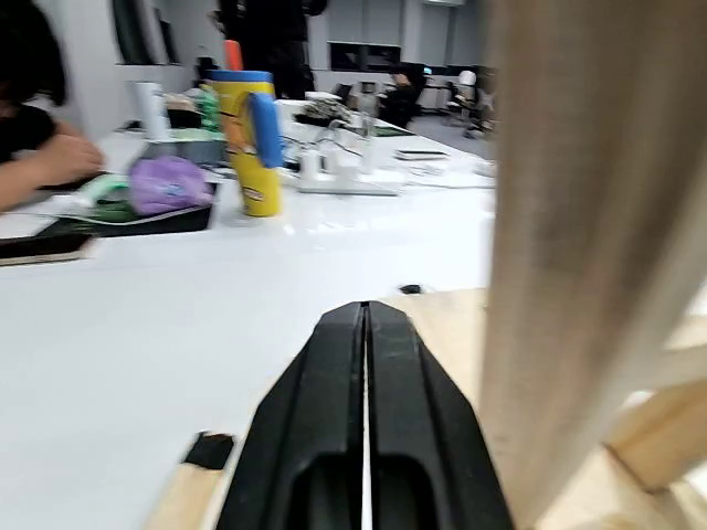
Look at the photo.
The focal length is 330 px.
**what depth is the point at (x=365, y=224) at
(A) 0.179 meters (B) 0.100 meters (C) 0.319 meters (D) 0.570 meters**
(D) 0.570 meters

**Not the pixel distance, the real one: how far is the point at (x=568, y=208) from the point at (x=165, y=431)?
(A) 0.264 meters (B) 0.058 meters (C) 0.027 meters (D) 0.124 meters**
(A) 0.264 meters

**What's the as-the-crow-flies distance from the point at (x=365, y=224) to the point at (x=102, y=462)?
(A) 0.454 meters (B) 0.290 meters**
(A) 0.454 meters

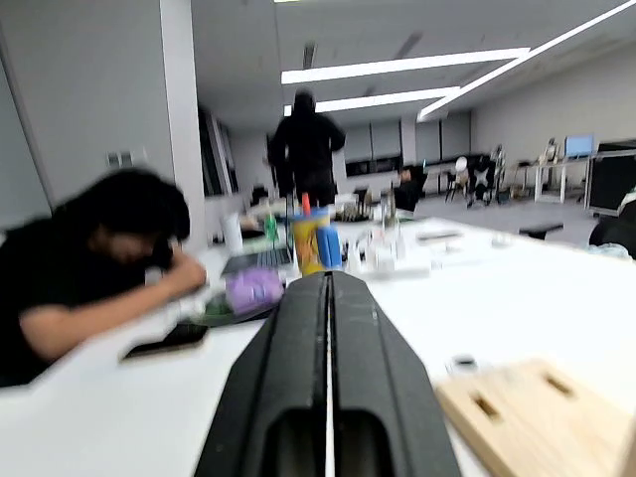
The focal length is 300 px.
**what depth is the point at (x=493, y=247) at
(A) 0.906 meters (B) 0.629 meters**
(A) 0.906 meters

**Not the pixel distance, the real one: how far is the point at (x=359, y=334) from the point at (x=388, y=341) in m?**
0.006 meters

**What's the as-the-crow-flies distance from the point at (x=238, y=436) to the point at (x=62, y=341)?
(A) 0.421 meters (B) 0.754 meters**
(B) 0.754 meters

